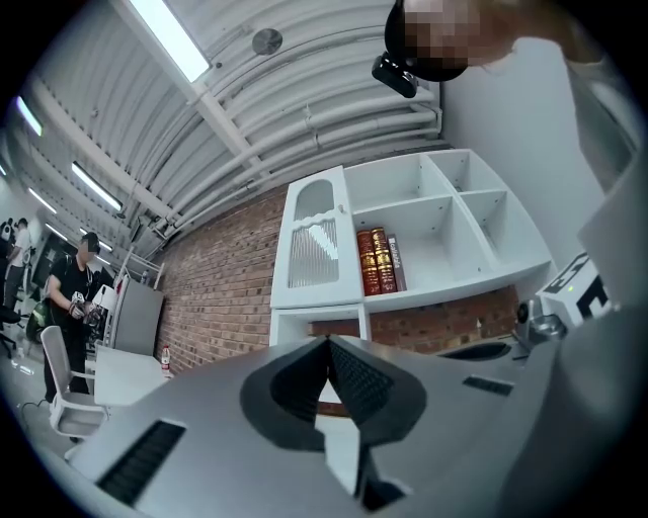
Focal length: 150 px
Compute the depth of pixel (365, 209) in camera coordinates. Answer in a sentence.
The range from the camera to pixel (365, 209) is 534 mm.
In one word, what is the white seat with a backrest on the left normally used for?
Sitting
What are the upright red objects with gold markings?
They are books standing on a shelf.
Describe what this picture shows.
A wide-angle view from a gripper shows a white shelving unit with a few books against a brick wall, with people, a chair and a table in the room around it.
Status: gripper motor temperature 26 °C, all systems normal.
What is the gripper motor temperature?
26 °C
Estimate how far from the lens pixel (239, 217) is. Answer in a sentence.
Pixel (239, 217) lies at roughly 1491 mm from the camera.
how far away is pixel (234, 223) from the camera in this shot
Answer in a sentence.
Measured from the camera, pixel (234, 223) is 1474 mm away.
